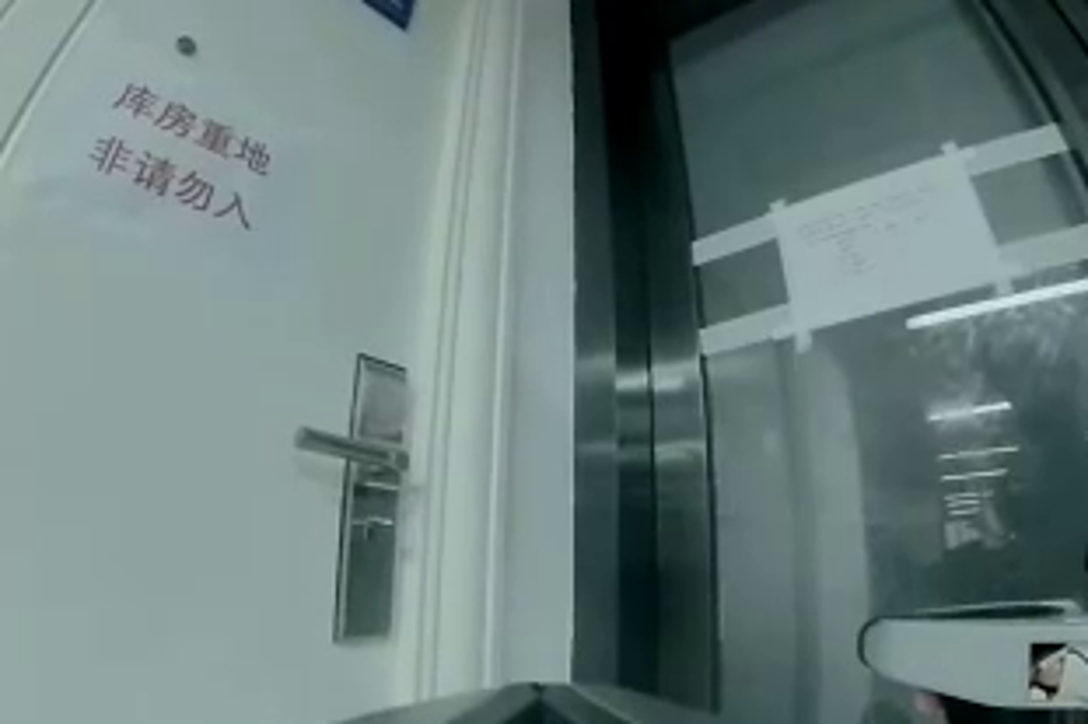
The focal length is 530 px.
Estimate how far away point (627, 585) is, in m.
0.793
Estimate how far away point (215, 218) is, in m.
0.495
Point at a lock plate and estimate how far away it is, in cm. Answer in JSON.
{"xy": [369, 501], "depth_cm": 59.2}
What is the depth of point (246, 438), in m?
0.502
